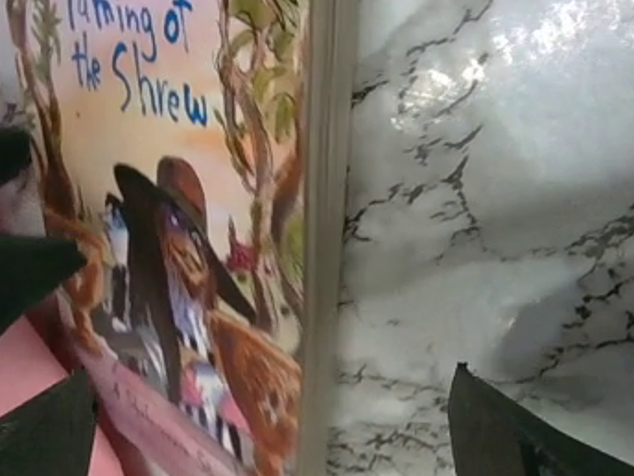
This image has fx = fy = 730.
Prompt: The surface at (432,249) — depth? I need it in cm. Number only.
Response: 15.5

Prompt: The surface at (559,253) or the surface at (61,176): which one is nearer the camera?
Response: surface at (559,253)

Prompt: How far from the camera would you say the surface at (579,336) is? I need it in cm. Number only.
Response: 13.8

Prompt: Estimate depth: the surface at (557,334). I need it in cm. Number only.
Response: 14.1

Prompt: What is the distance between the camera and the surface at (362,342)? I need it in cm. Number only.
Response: 17.8

